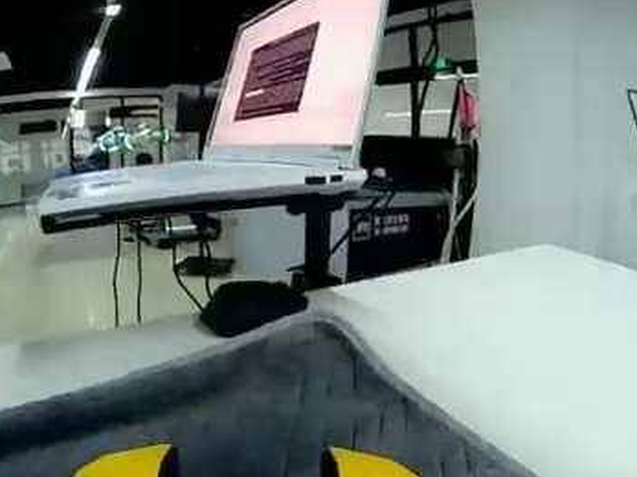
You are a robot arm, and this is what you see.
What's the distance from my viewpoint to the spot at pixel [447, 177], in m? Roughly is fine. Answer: 2.49 meters
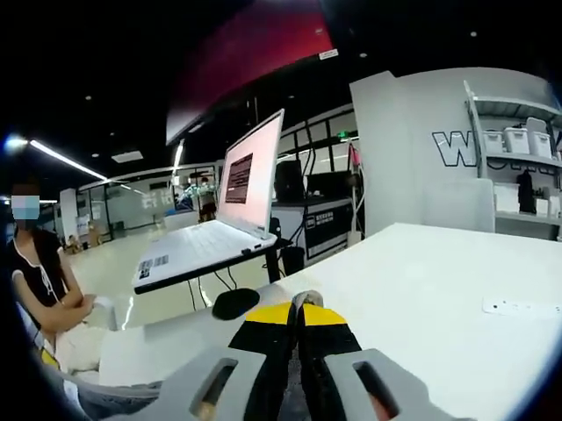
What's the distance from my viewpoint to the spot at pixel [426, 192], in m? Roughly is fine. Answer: 1.85 meters
